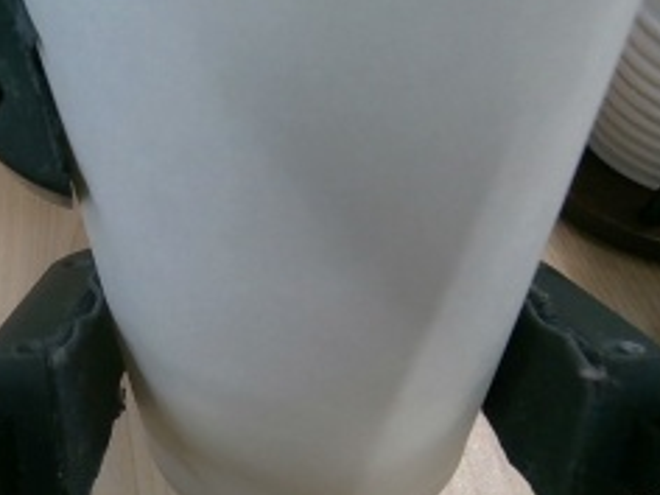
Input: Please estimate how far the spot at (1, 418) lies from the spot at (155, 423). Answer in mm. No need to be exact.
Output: 23 mm.
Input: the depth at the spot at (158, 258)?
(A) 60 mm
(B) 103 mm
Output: A
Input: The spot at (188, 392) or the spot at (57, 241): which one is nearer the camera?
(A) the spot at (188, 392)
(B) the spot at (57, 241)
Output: A
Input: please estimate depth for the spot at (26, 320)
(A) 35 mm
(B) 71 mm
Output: B
